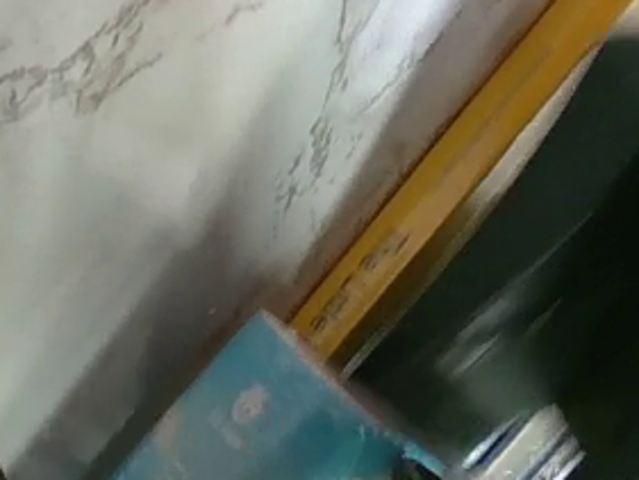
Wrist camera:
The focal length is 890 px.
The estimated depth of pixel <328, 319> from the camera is 200 mm.
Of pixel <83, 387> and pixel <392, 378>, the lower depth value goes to pixel <83, 387>.
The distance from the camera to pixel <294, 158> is 155 mm.
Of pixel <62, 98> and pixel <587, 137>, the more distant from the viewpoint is pixel <587, 137>.
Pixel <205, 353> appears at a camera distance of 177 mm.
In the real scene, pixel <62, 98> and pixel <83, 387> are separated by 61 mm, point to point.
